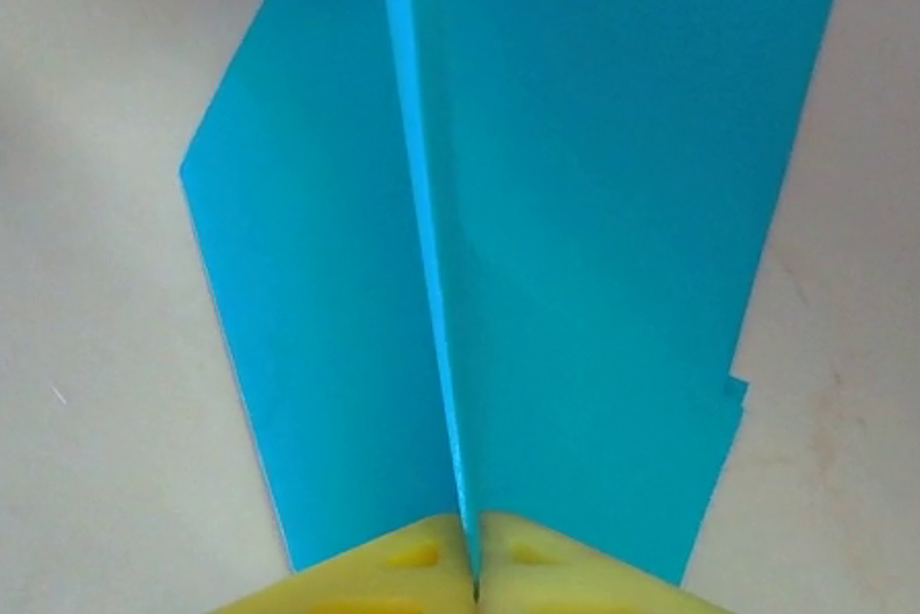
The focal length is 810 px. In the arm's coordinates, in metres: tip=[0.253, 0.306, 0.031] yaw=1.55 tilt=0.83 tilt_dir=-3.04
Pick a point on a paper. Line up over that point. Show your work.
Paper: at (593, 145)
Going straight down, the gripper lands at: (494, 558)
Offset right in the image ≈ 0.017 m
Offset up in the image ≈ 0.062 m
Image right, in the arm's axes = (cos(yaw), sin(yaw)) = (cos(1.55), sin(1.55)) = (0.021, 1.000)
Image up, in the arm's axes = (-sin(yaw), cos(yaw)) = (-1.000, 0.021)
Move = offset right × image right + offset up × image up = 0.017 × (0.021, 1.000) + 0.062 × (-1.000, 0.021) = (-0.062, 0.018) m
Goal = tip + move = (0.253, 0.306) + (-0.062, 0.018) = (0.191, 0.324) m
Distance to move = √((-0.062)² + 0.018²) = 0.065 m
Lined up already (within 0.02 m)? 0.065 ≥ 0.02, so no
